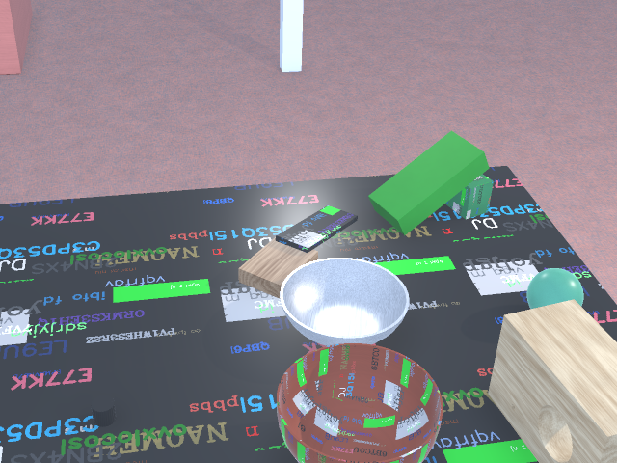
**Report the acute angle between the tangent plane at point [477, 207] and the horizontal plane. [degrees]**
90

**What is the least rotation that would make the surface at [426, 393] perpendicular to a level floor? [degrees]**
8

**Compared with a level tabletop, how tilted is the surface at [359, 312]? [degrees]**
1

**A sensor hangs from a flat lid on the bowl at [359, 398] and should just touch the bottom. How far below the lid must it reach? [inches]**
2.6

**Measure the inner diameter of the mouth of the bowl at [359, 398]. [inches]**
5.1

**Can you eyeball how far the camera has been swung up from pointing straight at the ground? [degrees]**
56

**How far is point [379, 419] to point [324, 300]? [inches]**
6.9

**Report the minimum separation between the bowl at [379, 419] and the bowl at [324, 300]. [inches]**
1.7

